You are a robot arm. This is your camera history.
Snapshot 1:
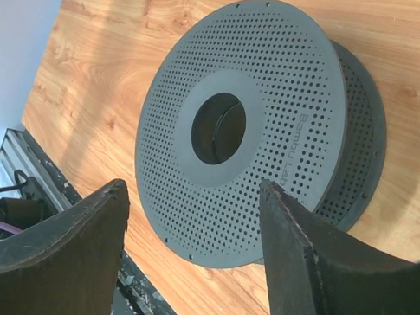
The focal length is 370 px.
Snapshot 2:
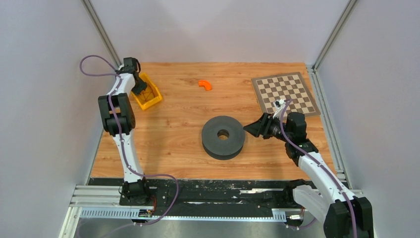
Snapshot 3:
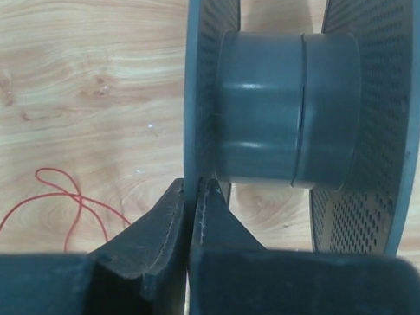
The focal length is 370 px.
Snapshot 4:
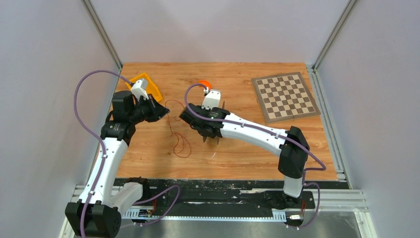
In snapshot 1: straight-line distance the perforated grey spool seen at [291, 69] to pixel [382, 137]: 8.0 centimeters
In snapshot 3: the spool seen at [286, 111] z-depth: 14.7 centimeters
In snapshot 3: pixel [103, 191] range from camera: 32.1 centimeters
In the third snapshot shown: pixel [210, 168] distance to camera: 14.7 centimeters
